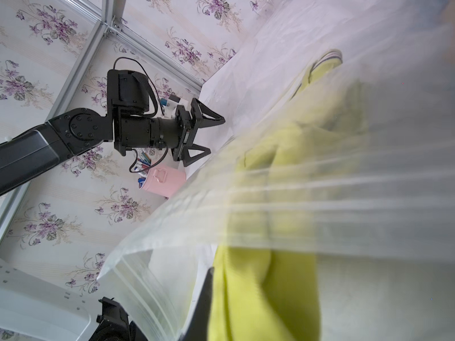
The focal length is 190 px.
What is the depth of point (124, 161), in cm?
68.9
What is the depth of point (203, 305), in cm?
7.0
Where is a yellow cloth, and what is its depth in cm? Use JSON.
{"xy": [266, 307], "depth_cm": 6.8}
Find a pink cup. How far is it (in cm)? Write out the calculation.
Location: (165, 179)
Opposite edges: (159, 194), (169, 167)
Size in pixels = sqrt((169 - 159)^2 + (194 - 167)^2) = 29 px
True size: about 8.3 cm
Depth = focal length * true size / size in pixels = 190 * 8.3 / 29 = 54.4 cm
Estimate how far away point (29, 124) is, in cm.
55.6
